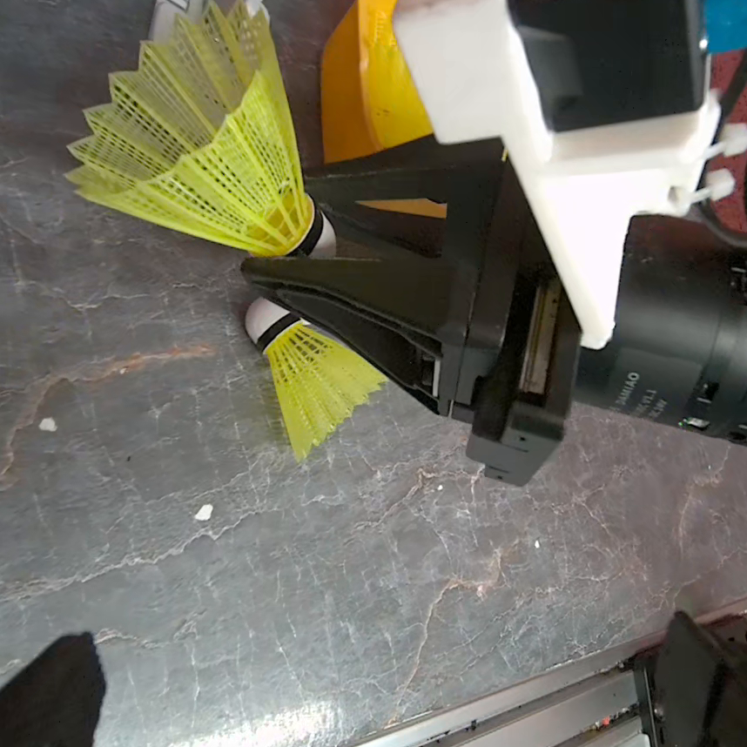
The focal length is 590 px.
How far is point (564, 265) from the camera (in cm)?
12.5
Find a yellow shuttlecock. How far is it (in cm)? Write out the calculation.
Pixel: (323, 380)
Endpoints: (245, 317), (343, 420)
Size in the image = sqrt((343 - 245)**2 + (420 - 317)**2) = 142 px
Real size ~ 7.3 cm
Distance = focal length * real size / size in the image = 590 * 7.3 / 142 = 30.3 cm
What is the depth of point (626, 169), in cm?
10.4
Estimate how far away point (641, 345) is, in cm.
15.5
